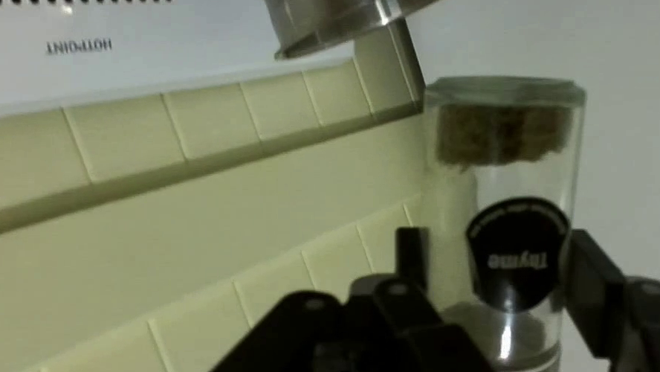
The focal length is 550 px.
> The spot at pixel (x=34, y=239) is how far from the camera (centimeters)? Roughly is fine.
41 cm
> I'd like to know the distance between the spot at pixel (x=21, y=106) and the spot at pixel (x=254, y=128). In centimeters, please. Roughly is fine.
21 cm
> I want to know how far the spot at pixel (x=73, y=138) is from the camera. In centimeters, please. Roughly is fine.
46 cm
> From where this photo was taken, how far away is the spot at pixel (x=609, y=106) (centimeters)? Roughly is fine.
51 cm
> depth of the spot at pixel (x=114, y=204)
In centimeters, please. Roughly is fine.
45 cm
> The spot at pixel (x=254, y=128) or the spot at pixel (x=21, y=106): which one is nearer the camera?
The spot at pixel (x=21, y=106)
